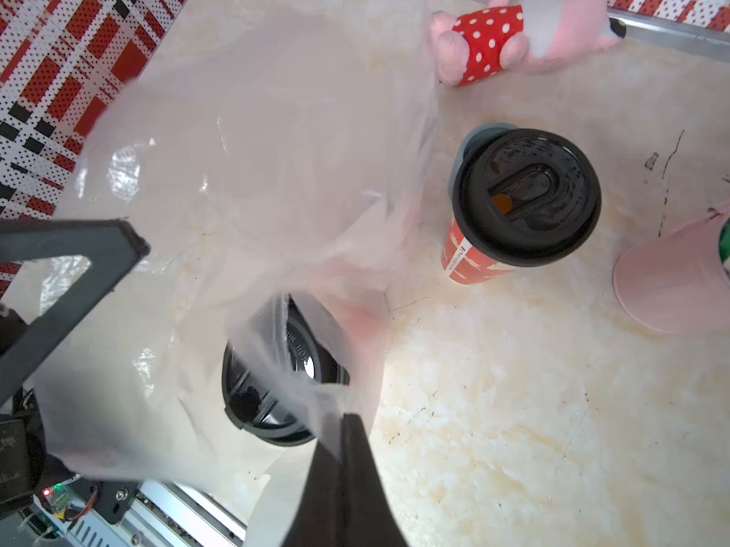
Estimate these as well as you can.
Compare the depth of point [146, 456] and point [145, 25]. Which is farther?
Point [145, 25]
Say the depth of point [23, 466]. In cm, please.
~26.1 centimetres
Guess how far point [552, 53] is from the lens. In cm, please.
~35.6 centimetres
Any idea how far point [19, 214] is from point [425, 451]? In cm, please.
~68.8 centimetres
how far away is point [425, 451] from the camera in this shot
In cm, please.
~34.2 centimetres
